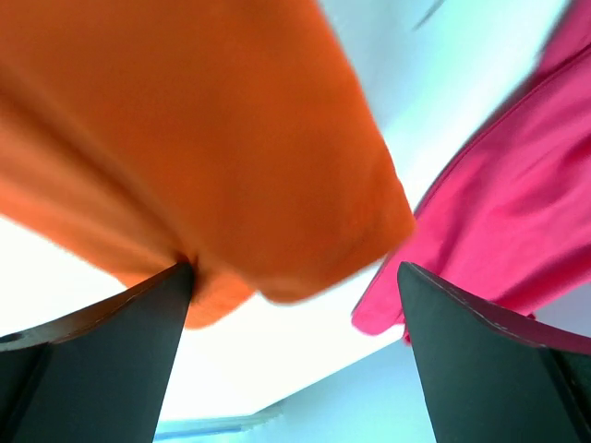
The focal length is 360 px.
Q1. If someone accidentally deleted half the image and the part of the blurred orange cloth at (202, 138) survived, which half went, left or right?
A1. right

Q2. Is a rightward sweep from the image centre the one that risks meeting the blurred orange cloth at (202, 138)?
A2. no

